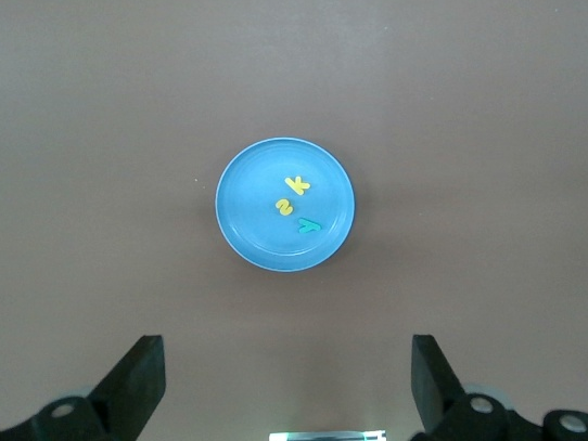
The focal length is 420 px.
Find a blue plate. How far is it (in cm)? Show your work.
Position in the image: (248, 247)
Edge pixels: (215, 204), (355, 204)
Apparent size = 355 - 215 = 140 px
Actual size ≈ 20.0 cm
Distance from the camera = focal length × actual size / apparent size = 420 × 20.0 / 140 = 60.0 cm
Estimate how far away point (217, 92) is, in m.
0.595
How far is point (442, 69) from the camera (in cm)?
58.9
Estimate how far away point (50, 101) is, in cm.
59.7
